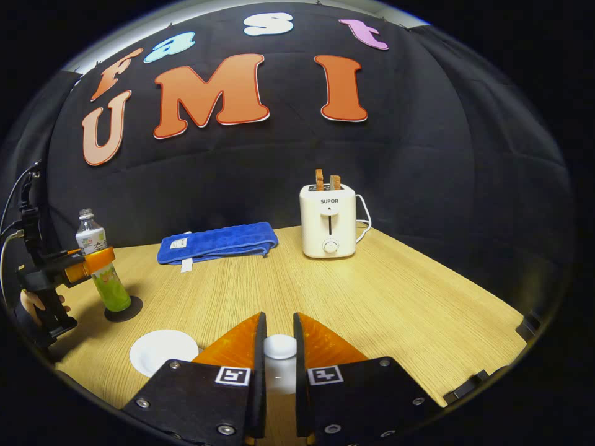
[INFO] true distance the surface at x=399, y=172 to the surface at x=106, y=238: 1.192 metres
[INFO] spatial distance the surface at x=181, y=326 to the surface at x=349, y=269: 0.319 metres
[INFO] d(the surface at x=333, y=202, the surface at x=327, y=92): 0.445 metres
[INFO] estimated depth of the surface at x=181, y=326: 0.212 metres
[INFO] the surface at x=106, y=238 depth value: 0.523 metres
